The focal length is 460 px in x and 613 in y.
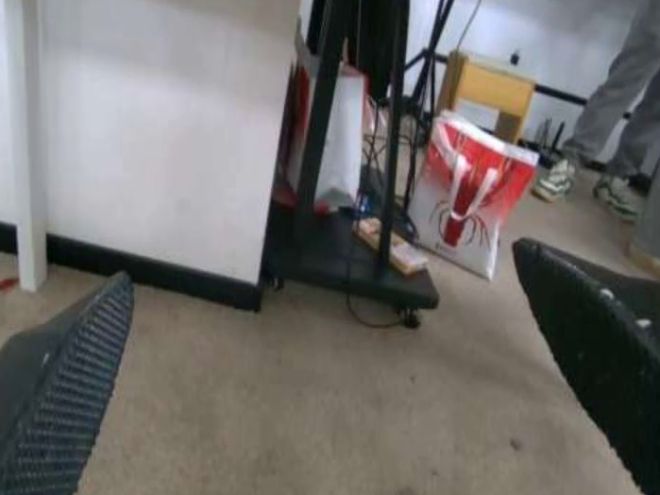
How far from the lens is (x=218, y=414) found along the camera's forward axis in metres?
0.744

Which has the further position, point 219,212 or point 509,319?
point 509,319

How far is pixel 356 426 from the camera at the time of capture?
0.818m

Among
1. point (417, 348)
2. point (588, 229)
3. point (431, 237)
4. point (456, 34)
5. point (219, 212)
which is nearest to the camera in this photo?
point (219, 212)

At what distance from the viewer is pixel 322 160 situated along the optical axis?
3.571ft

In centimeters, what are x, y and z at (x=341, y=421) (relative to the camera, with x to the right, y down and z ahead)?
(1.9, 23.0, 81.9)

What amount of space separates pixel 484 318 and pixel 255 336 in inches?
25.48

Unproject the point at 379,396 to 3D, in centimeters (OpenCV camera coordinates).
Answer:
(9.3, 21.3, 89.6)

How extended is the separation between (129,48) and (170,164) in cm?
17.4

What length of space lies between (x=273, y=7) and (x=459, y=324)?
0.741 meters

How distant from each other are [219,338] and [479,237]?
0.846m

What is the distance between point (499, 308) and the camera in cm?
132.3

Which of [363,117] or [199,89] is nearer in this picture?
[199,89]

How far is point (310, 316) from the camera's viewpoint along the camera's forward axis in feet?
3.354

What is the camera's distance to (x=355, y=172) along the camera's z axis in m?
1.156

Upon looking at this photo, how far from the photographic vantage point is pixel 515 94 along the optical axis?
218.2 cm

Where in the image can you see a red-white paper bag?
(470, 198)

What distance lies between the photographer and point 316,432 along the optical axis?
2.566 feet
